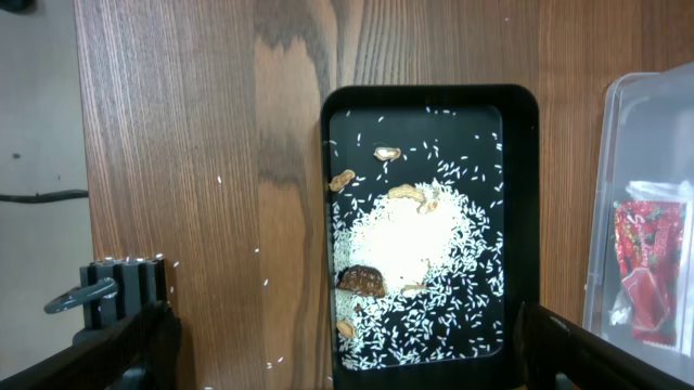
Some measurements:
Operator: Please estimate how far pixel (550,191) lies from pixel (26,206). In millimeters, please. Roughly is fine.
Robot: 1340
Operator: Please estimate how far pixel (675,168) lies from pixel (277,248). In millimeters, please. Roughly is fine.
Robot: 391
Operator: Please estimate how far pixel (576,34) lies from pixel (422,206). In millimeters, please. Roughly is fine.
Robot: 230
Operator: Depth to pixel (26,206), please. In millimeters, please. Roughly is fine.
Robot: 1032
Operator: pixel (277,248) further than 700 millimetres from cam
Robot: No
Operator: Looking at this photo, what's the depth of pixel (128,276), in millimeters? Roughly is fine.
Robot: 292
